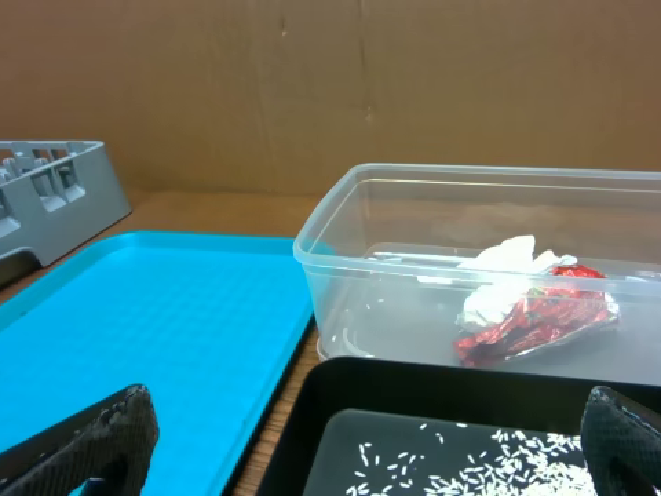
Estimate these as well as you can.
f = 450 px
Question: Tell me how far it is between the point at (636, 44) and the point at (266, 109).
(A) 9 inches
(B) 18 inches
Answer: B

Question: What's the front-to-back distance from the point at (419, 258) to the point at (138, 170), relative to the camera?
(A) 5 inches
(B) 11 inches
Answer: B

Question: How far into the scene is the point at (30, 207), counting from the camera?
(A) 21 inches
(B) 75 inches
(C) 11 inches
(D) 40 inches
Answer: A

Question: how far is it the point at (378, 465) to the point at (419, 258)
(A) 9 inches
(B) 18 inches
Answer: A

